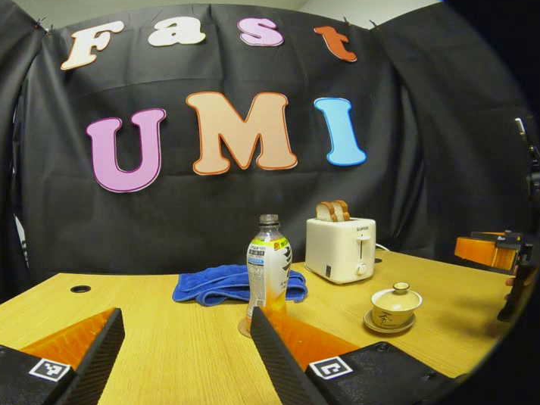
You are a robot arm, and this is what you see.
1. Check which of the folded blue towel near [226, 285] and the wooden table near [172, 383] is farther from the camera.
The folded blue towel lies farther out.
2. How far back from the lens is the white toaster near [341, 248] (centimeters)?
I'd estimate 51.6 cm.
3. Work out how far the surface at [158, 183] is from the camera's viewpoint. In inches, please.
I'd say 25.5 in.
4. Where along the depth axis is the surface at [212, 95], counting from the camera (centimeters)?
Looks like 69.9 cm.
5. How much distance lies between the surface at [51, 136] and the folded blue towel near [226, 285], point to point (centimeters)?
Approximately 75.3 cm.
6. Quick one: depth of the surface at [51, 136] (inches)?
Roughly 20.4 in.
